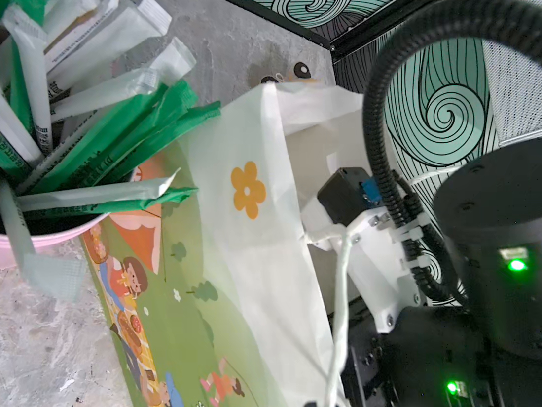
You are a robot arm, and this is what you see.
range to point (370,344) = 17.2 cm
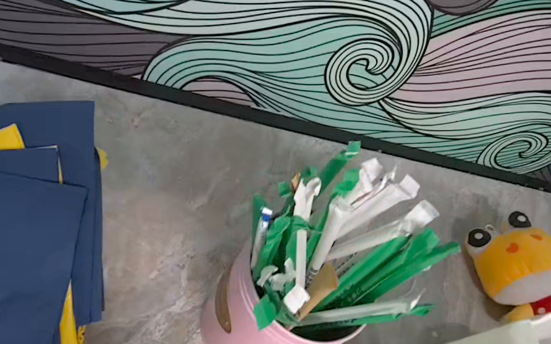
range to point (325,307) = 32.6 cm
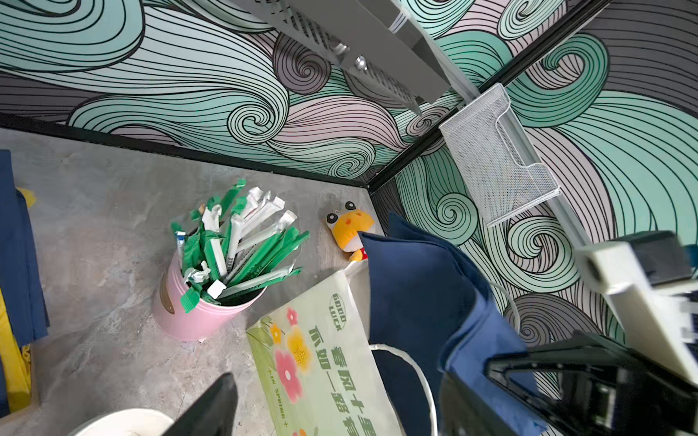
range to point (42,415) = 25.0 cm
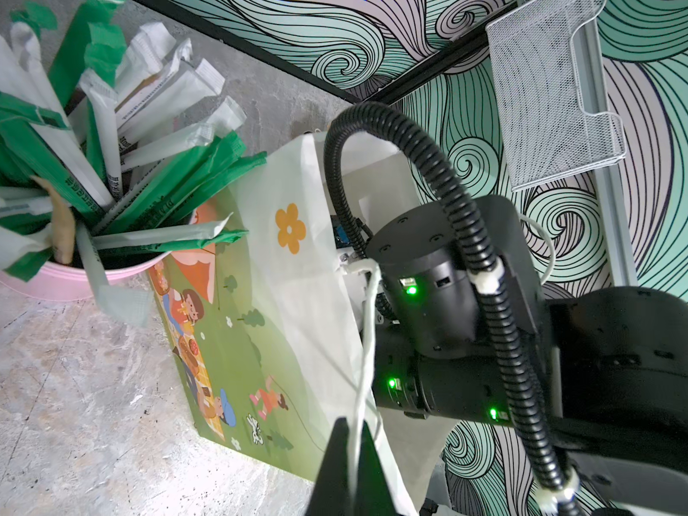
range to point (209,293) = 22.7 cm
